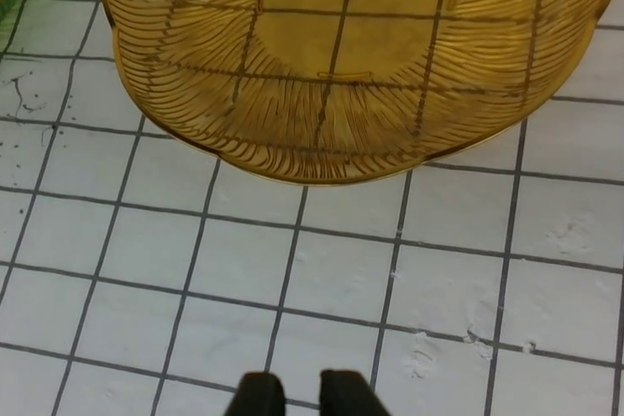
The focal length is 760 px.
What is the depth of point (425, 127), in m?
0.365
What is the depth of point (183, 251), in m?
0.375
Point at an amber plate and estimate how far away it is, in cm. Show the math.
Location: (342, 41)
Edges: (115, 49), (585, 49)
Size in pixels = 585 − 115 = 470 px
Physical size ≈ 22.1 cm
Depth = focal length × physical size / size in pixels = 760 × 22.1 / 470 = 35.7 cm
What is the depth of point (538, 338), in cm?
32.4
